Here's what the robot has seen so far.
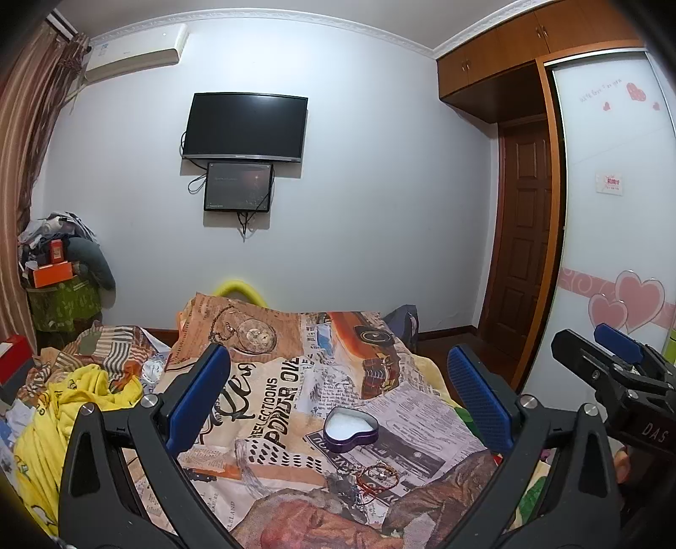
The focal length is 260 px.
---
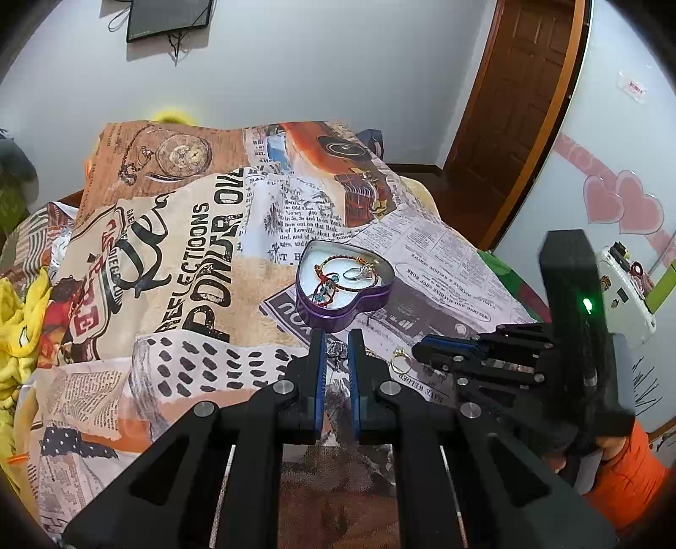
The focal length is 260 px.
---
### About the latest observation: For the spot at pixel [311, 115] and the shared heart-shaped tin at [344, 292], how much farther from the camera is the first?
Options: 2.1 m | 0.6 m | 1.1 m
1.1 m

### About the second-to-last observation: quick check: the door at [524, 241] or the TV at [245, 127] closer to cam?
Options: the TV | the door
the TV

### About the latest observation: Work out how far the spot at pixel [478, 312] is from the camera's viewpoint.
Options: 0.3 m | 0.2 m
0.3 m

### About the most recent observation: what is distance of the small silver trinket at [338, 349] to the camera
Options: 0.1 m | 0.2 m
0.2 m

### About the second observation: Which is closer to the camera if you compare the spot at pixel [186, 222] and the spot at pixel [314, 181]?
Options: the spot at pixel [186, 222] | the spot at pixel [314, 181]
the spot at pixel [186, 222]

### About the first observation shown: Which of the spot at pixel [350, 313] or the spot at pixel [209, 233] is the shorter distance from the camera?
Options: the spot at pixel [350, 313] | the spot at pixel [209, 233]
the spot at pixel [350, 313]

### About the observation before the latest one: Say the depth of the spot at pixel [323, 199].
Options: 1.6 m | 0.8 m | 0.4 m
1.6 m

